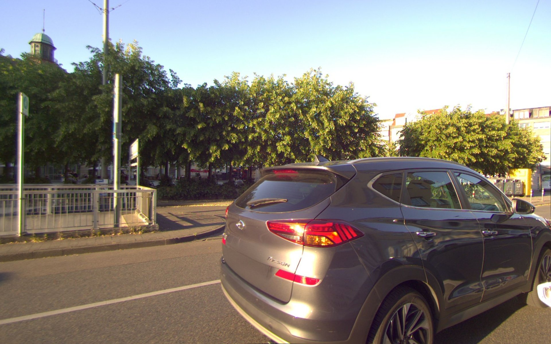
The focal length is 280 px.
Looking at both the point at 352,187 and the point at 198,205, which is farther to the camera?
the point at 198,205

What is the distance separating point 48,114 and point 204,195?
1024 cm

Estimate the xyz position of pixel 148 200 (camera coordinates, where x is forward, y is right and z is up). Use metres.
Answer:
(7.68, -3.51, -0.69)

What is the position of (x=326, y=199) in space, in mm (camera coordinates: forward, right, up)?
(1890, 327, -162)

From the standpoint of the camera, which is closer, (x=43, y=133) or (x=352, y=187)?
(x=352, y=187)

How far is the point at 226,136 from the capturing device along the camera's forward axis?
16140 millimetres

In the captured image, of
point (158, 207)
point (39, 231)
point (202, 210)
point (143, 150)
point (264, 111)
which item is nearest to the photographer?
point (39, 231)

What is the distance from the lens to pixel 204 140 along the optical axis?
16.1 m

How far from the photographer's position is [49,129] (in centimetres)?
1427

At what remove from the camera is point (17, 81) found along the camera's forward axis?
13.8m

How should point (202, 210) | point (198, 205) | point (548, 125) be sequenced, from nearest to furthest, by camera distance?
point (202, 210) → point (198, 205) → point (548, 125)

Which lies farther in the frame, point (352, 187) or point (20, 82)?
point (20, 82)

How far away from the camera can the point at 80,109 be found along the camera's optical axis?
48.2 feet

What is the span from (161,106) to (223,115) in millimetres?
3325

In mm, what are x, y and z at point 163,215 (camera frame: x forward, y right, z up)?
(10008, -4029, -1399)

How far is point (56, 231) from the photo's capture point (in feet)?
31.6

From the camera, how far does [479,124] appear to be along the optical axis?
23467 millimetres

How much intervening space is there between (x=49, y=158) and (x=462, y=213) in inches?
818

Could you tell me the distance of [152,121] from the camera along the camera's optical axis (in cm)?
1538

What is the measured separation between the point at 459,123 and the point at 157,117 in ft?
71.5

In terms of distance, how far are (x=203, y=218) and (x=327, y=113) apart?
11.1 metres

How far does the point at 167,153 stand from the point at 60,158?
5.27 m

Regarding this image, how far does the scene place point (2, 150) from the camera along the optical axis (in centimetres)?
1369
